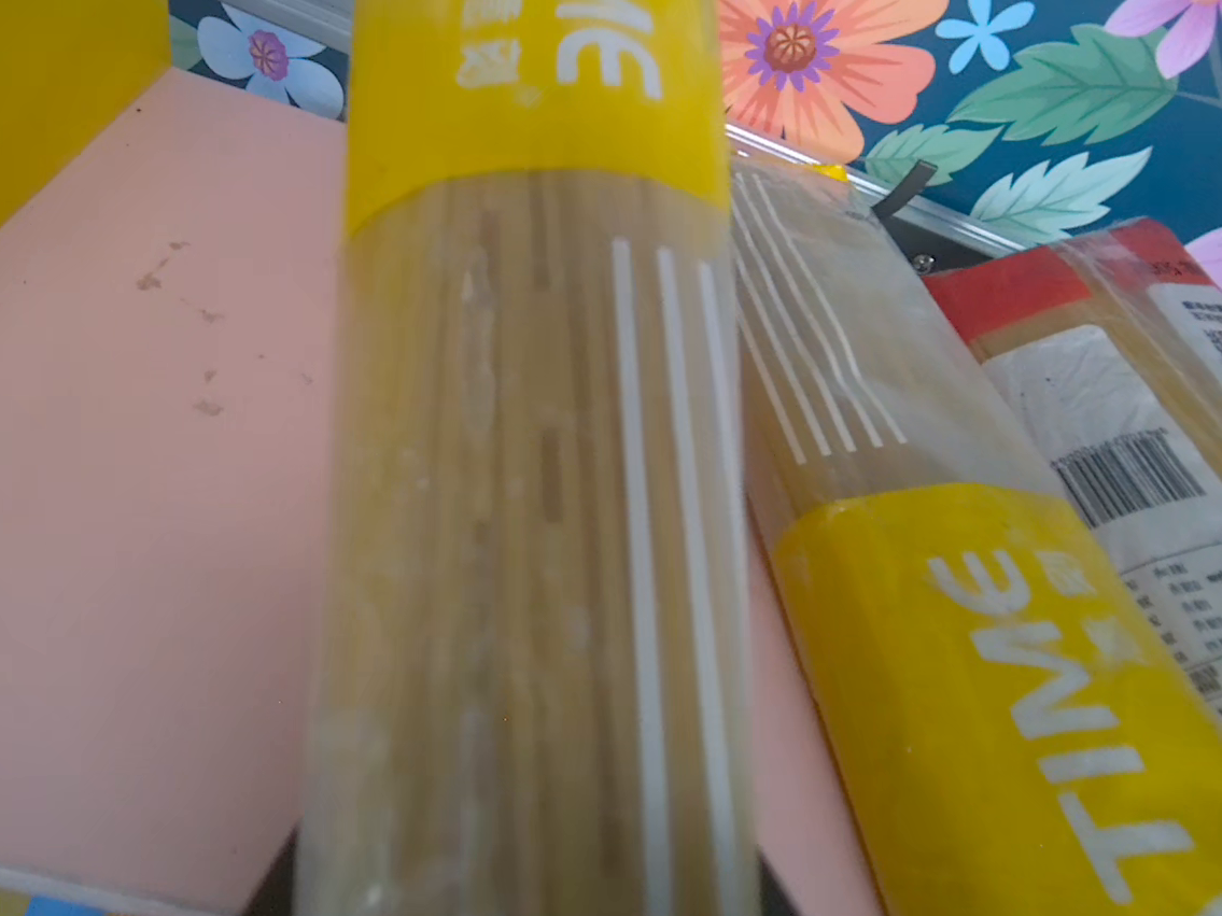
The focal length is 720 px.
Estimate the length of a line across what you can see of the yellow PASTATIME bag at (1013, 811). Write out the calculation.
Real size ≈ 6.4 cm
Edge pixels: (885, 898), (1193, 692)
Size in the image = √((1193 − 885)² + (898 − 692)²) = 371 px
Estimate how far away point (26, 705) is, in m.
0.111
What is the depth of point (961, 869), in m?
0.112
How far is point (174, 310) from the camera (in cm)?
17.0
